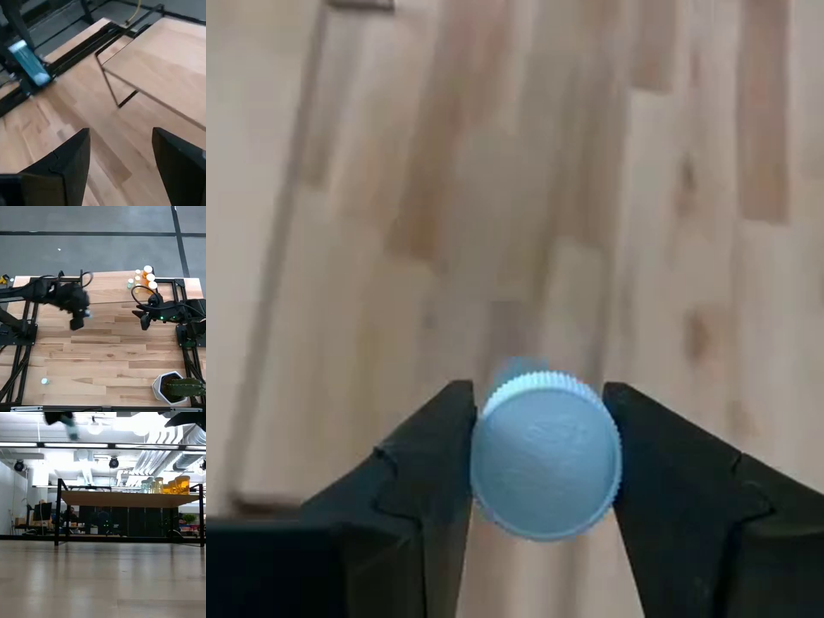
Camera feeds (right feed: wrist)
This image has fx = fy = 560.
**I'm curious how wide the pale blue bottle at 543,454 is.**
2.4 centimetres

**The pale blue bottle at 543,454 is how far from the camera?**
8.5 centimetres

